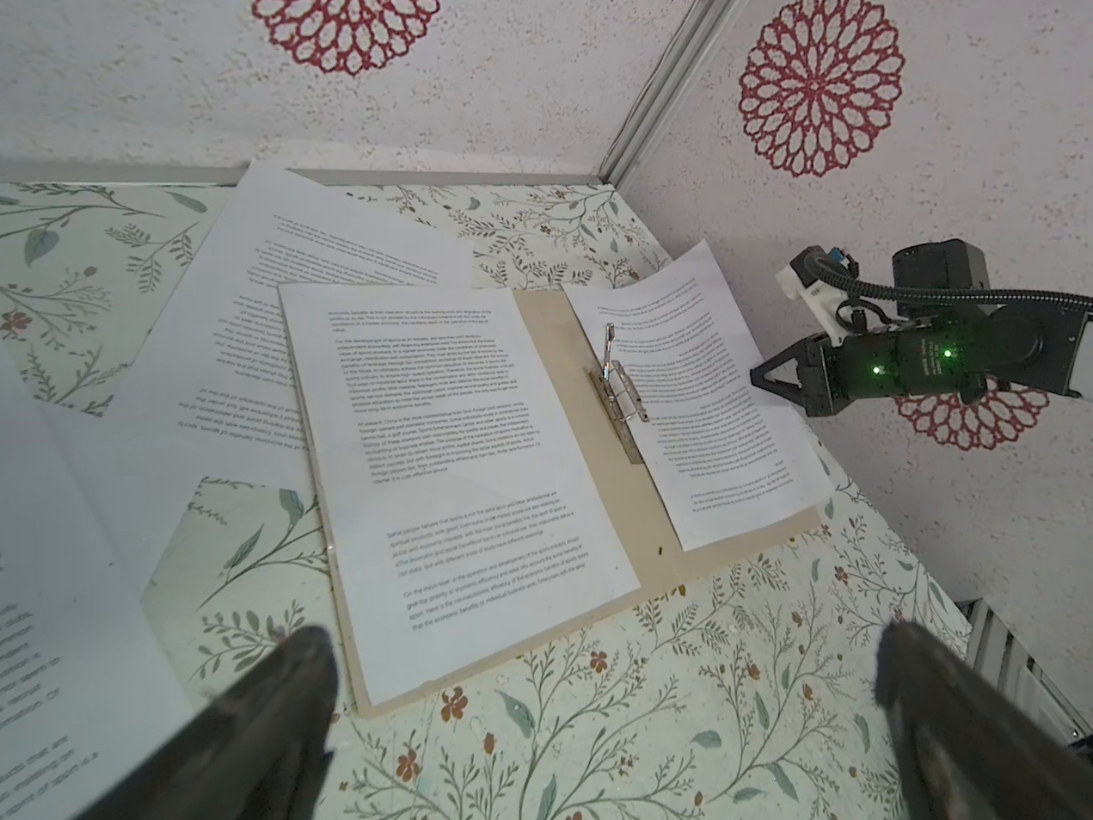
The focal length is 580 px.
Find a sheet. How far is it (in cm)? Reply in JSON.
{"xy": [726, 444], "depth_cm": 62.4}
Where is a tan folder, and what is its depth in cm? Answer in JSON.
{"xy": [662, 565], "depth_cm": 47.8}
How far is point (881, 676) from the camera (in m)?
0.10
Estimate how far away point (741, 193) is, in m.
0.82
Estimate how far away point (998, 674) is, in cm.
63.1
